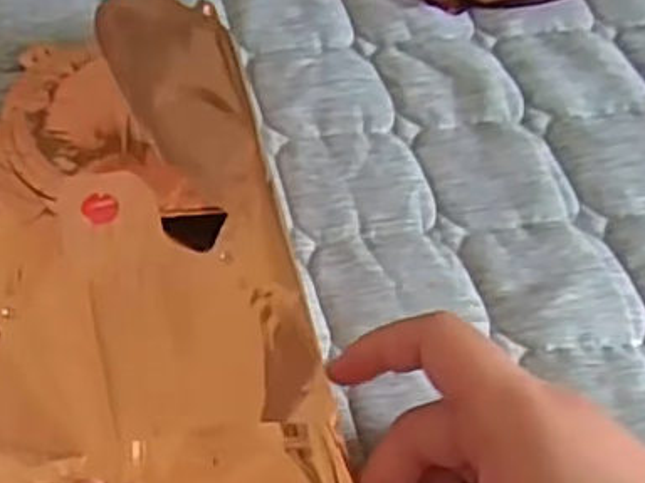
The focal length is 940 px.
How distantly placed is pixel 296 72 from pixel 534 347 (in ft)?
0.60

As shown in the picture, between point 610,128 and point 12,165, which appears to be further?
point 610,128

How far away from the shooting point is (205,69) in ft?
1.43

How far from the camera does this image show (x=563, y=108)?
48.4 centimetres

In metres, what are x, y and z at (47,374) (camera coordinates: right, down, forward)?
(-0.102, 0.049, 0.337)

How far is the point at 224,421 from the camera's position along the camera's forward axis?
1.100ft

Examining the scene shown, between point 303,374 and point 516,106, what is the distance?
20.6 centimetres

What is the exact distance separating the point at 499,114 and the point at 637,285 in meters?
0.11

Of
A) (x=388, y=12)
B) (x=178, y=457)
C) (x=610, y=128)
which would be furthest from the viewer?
(x=388, y=12)

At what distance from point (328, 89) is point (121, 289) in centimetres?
17.0

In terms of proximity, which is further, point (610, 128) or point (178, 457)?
point (610, 128)

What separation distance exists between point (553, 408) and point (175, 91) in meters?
0.21

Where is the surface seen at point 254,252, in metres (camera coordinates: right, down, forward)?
(-0.028, 0.004, 0.381)

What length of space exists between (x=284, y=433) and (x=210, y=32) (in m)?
0.21

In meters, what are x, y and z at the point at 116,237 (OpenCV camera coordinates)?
(-0.082, -0.002, 0.371)

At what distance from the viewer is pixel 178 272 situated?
36.3 centimetres

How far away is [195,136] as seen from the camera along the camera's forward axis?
1.328ft

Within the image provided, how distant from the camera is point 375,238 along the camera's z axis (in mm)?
419

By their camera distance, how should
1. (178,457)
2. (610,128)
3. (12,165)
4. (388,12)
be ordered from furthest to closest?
(388,12)
(610,128)
(12,165)
(178,457)

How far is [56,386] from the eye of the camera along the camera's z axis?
0.34 meters

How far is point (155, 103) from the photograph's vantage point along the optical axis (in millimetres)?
401

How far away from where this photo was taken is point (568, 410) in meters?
0.29
